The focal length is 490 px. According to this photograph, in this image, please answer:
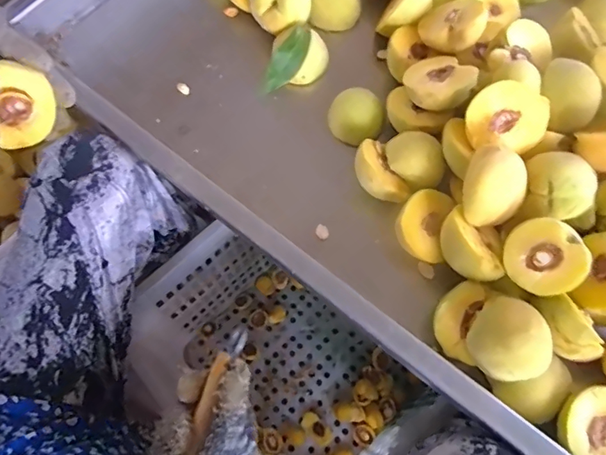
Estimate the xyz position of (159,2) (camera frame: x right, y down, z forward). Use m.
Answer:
(-0.195, -0.305, 0.666)

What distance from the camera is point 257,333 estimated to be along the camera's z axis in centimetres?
81.5

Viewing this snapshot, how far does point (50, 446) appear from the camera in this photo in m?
0.417

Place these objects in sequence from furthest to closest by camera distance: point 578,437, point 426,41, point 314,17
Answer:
point 314,17 > point 426,41 > point 578,437

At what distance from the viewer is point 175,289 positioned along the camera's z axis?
0.641 metres

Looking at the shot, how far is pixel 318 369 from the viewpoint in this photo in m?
0.798

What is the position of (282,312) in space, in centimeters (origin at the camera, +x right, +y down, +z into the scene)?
(-3.6, 14.5, 83.8)

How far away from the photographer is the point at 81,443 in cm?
42.9

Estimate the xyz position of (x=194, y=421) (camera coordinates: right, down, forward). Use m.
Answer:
(-0.087, 0.155, 0.393)

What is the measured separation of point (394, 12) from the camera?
0.521m

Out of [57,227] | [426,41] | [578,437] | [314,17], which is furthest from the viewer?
[314,17]

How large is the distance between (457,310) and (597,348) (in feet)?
0.346

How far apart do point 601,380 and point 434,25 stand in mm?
359

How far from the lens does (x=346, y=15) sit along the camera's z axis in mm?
561

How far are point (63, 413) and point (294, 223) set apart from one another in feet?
0.918

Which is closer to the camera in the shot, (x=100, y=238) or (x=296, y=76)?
(x=100, y=238)

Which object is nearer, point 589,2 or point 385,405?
point 589,2

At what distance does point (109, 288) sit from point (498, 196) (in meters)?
0.363

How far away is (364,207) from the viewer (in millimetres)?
493

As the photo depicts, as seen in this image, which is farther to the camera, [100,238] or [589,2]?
[589,2]

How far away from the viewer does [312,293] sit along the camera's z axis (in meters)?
0.848

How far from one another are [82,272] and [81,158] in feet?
0.337

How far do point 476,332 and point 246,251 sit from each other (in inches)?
16.36
